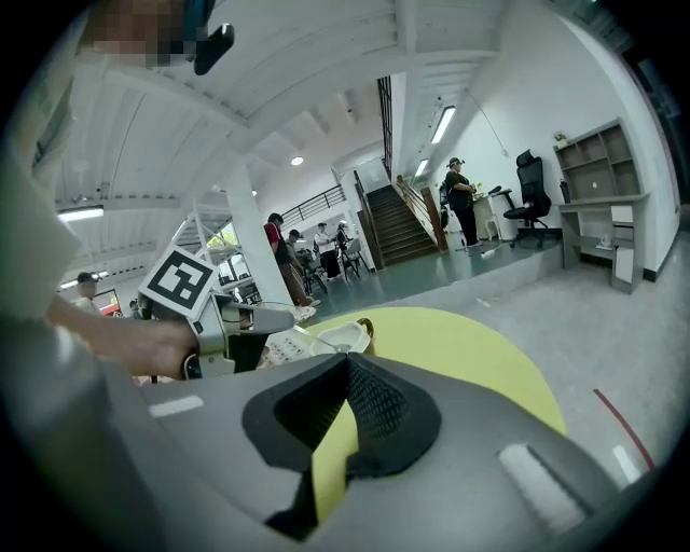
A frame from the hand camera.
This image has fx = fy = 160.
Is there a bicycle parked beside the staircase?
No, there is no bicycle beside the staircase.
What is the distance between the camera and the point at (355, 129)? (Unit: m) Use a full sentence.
From the lens, the point at (355, 129) is about 5.30 m away.
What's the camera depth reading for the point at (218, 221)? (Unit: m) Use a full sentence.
The point at (218, 221) has a depth from the camera of 1.61 m.
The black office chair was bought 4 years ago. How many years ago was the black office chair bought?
The black office chair was bought 4 years ago.
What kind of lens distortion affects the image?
Strong fisheye distortion with dark corners
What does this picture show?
A fisheye view past a gripper's dark jaws shows a round yellow surface with a white container on it, in a large white room with several people, a staircase and a desk with shelves.
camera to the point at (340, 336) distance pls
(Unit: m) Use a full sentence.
Along the camera's viewing axis, the point at (340, 336) is 0.25 m out.
